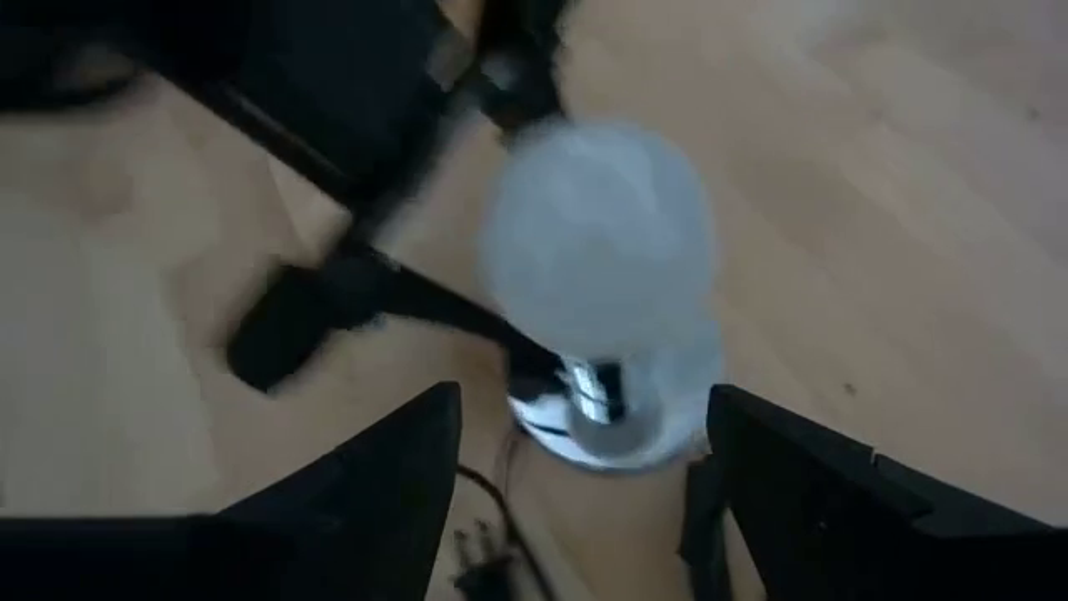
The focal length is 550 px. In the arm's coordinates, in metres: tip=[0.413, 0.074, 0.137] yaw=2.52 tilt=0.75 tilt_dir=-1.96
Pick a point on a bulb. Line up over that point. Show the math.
Bulb: at (594, 217)
Where the gripper would land: (630, 458)
Error right in the image ≈ 0.002 m
Error up in the image ≈ 0.036 m
Image right, in the arm's axes = (cos(yaw), sin(yaw)) = (cos(2.52), sin(2.52)) = (-0.813, 0.582)
Image up, in the arm's axes = (-sin(yaw), cos(yaw)) = (-0.582, -0.813)
Move = error right × image right + error up × image up = 0.002 × (-0.813, 0.582) + 0.036 × (-0.582, -0.813) = (-0.023, -0.028) m
New position = tip + move = (0.413, 0.074) + (-0.023, -0.028) = (0.390, 0.046) m
Length of the move = √((-0.023)² + (-0.028)²) = 0.036 m
Lined up to begin with (within 0.02 m)? 0.036 ≥ 0.02, so no
